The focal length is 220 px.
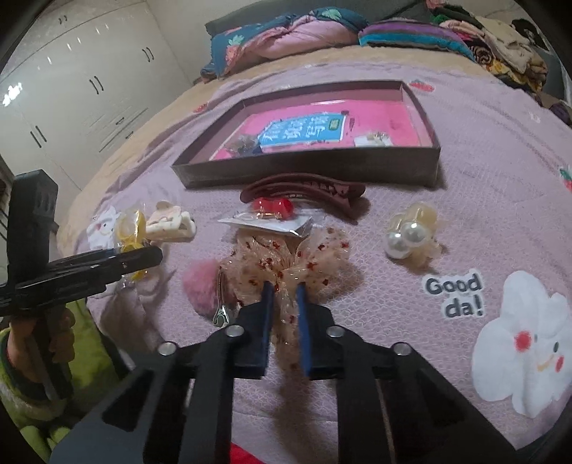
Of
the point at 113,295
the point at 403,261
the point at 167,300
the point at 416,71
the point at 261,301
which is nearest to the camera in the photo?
the point at 261,301

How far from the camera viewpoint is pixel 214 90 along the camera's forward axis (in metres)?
0.884

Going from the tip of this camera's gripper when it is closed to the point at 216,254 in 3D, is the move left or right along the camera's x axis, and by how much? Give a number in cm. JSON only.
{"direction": "left", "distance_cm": 6.0}

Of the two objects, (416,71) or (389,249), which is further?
(416,71)

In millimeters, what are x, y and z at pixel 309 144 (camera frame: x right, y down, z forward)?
(30, -109, 247)

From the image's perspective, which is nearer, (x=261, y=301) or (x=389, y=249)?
(x=261, y=301)

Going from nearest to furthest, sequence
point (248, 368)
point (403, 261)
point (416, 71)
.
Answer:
point (248, 368)
point (403, 261)
point (416, 71)

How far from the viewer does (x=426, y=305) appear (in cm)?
10.9

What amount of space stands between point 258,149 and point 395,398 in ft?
0.893

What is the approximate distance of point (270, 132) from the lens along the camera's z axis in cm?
29.8

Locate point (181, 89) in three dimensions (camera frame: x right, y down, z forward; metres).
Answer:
(-1.315, -1.876, 2.138)

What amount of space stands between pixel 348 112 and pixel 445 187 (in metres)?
0.196

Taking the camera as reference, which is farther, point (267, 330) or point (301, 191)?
point (301, 191)

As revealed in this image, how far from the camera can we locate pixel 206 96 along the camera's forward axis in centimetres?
83.7

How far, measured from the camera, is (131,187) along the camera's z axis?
0.369m

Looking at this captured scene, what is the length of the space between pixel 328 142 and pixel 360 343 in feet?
0.746

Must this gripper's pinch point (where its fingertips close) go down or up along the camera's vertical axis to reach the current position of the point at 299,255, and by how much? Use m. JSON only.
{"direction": "up", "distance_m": 0.023}

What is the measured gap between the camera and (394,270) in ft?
0.427

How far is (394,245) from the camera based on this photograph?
0.435ft

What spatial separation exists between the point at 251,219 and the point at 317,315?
0.101 m

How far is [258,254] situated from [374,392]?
11.3 centimetres

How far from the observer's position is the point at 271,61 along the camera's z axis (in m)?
1.000

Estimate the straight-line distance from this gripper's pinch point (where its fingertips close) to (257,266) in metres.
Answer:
0.026

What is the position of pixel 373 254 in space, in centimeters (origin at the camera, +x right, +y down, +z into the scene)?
(6.1, 1.4, 14.2)

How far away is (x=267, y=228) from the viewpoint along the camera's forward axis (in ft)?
0.514

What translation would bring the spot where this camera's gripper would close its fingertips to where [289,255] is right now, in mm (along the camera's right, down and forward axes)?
(2, -23, 16)

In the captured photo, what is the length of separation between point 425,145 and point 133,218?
0.303 metres
